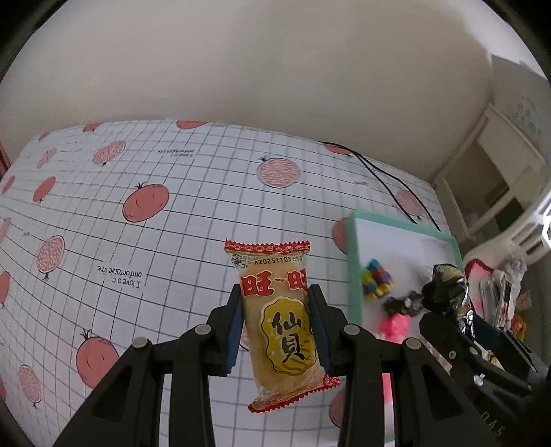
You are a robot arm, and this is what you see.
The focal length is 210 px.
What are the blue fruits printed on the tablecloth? The printed fruits are red or pinkish, not blue, and look like apples or tomatoes.
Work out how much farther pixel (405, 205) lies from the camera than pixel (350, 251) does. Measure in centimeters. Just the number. 9.3
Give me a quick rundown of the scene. A black gripper is holding or hovering around a shiny red and gold packet over a table with a white grid-and-fruit patterned cloth. To the right there's a pale green bin with colourful small items in it, and a second black gripper with a dark shiny packet. A plain light wall and some white furniture are in the background.
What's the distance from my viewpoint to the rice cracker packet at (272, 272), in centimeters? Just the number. 11.9
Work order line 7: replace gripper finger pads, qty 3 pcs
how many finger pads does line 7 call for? 3 pcs
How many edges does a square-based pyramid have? 8 edges
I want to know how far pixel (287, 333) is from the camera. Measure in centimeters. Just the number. 10.3
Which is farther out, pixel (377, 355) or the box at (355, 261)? box at (355, 261)
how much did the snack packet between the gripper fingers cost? Can't tell from the photo.
